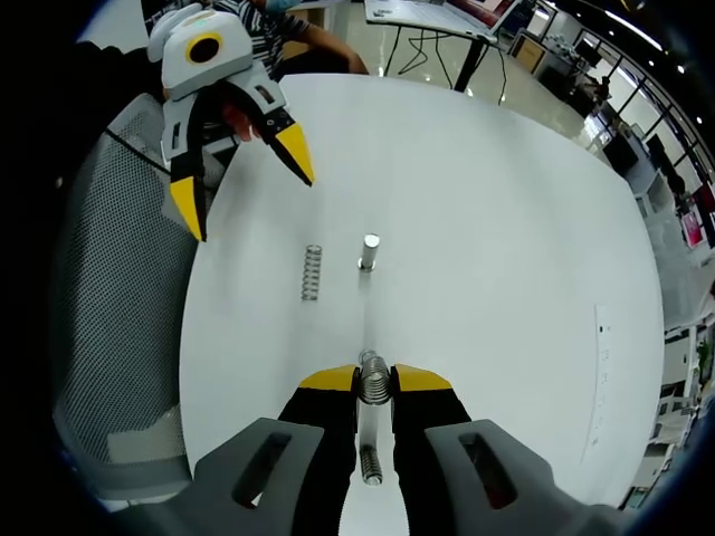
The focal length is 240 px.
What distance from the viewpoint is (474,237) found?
10.19 inches

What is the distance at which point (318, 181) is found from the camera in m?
0.265

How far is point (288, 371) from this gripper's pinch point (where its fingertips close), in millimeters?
108

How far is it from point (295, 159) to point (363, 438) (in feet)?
0.795

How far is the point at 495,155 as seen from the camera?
319 millimetres

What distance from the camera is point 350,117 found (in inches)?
12.31

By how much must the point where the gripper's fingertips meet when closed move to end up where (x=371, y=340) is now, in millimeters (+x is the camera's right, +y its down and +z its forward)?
(0, 7, 85)

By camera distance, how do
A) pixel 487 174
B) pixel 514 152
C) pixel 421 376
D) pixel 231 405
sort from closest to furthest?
pixel 421 376 < pixel 231 405 < pixel 487 174 < pixel 514 152

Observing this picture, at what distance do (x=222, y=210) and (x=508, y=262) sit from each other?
1.155ft

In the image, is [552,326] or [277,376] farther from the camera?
[552,326]

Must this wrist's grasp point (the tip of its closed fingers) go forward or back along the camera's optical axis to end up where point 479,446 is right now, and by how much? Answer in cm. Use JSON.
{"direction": "back", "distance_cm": 7.9}

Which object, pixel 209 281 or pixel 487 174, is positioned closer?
pixel 209 281

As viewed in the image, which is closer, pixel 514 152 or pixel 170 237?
pixel 170 237

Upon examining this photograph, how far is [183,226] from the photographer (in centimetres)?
22.9

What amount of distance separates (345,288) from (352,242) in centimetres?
4.9

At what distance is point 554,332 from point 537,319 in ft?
0.127

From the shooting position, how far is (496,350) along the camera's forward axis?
0.708ft

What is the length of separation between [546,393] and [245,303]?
1.203ft

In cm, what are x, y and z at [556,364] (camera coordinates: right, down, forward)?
(24.6, 12.9, 21.3)

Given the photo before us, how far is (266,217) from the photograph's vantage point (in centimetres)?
24.3

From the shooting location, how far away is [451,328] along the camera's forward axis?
22.0 cm

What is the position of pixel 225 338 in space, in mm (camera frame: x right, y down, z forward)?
(-140, 73, 196)

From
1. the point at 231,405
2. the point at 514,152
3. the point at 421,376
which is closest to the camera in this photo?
the point at 421,376

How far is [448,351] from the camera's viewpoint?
8.36 inches

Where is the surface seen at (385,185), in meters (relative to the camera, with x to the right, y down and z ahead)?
(0.022, -0.094, 0.271)

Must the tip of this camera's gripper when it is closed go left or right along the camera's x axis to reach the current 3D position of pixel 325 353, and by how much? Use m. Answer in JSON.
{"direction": "left", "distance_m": 0.042}

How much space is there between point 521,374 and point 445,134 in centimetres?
35.4
